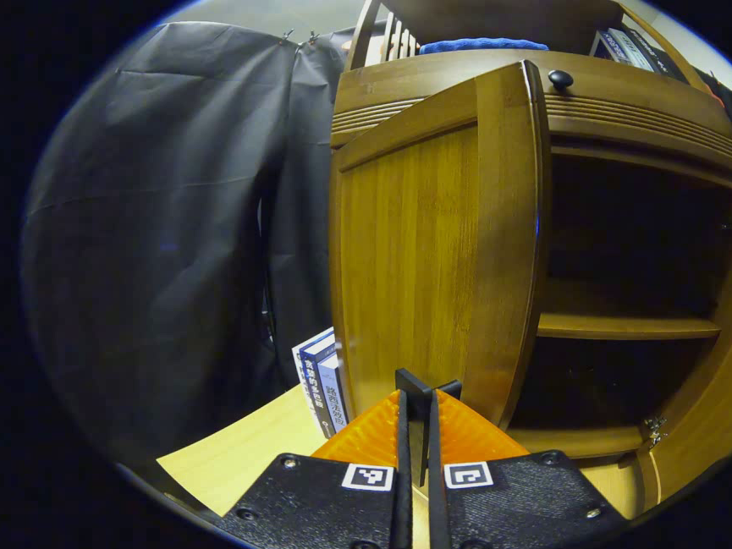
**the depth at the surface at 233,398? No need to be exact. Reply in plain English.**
The depth is 0.66 meters.

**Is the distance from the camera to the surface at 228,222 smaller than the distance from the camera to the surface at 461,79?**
No

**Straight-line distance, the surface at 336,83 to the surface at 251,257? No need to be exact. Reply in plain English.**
Best guess: 0.65 meters.

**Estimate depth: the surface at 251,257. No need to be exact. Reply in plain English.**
The surface at 251,257 sits about 0.67 meters away.

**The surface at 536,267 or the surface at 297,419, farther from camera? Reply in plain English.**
It's the surface at 297,419.

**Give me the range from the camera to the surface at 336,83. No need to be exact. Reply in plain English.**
0.65 meters from the camera.

